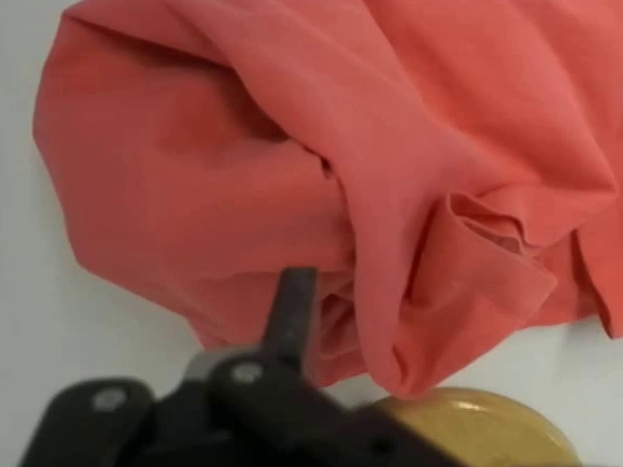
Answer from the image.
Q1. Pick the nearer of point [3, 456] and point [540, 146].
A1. point [540, 146]

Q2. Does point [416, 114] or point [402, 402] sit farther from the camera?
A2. point [402, 402]

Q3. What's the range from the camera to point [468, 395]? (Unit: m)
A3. 0.410

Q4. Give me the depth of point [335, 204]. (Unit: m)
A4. 0.250

